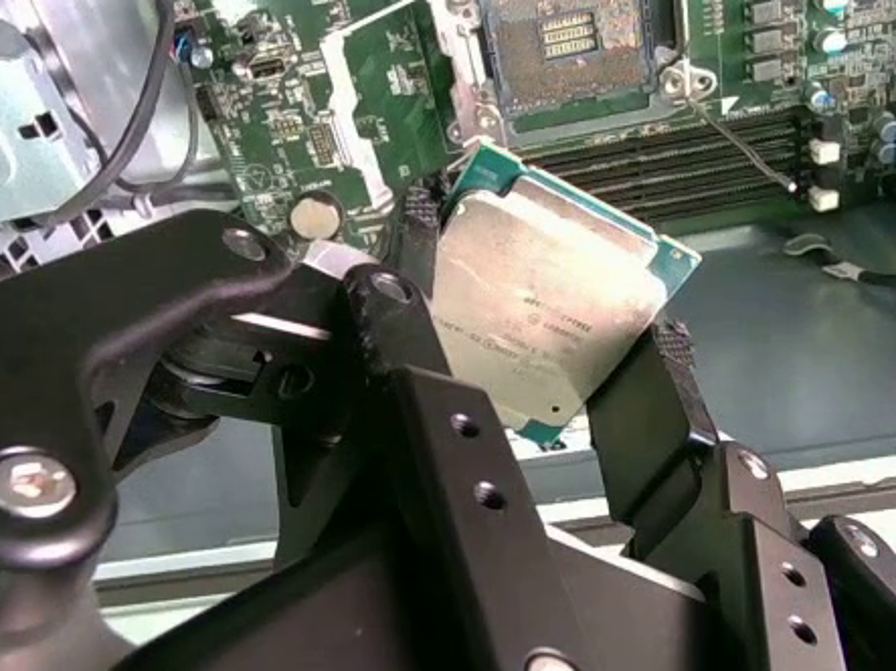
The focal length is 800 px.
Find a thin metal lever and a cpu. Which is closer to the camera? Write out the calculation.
Thin metal lever: at (749, 152), depth ≈ 30.9 cm
Cpu: at (551, 296), depth ≈ 14.4 cm
Comparison: 14.4 < 30.9
Answer: cpu
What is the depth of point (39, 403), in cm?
6.9
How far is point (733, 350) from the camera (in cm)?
27.8
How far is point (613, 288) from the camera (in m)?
0.144
